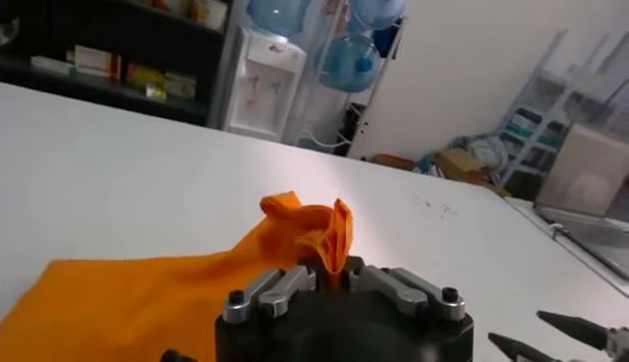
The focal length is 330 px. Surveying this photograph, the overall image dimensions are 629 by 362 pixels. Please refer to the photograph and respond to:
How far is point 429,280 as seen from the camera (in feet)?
1.49

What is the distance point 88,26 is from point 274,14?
0.87 metres

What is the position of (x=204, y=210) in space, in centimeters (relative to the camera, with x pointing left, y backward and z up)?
(14.0, -41.2, -3.0)

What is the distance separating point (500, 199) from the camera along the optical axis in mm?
893

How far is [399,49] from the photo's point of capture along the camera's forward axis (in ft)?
6.50

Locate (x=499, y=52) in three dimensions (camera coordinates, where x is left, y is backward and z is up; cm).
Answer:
(-125.2, -217.5, 90.2)

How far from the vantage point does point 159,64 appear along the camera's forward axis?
1.64 m

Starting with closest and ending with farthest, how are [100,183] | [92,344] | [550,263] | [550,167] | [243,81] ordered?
[92,344], [100,183], [550,263], [550,167], [243,81]

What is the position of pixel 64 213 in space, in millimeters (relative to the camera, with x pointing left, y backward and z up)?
(256, -328, -28)

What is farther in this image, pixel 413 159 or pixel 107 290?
pixel 413 159

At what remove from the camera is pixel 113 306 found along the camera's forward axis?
0.26 meters

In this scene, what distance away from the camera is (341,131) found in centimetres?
205.0

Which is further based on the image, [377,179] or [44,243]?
[377,179]

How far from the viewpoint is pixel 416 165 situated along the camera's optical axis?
7.672 feet

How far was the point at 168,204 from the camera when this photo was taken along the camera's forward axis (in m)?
0.40

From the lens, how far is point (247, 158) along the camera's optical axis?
569 mm

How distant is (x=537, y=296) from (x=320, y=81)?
55.97 inches

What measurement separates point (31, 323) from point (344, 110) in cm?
195.0

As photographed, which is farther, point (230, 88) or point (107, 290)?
point (230, 88)

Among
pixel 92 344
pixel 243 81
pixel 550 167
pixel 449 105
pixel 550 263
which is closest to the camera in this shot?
pixel 92 344

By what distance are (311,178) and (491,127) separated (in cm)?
240.8

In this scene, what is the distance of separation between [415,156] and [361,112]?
73.0 cm

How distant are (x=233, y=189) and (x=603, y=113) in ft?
10.18
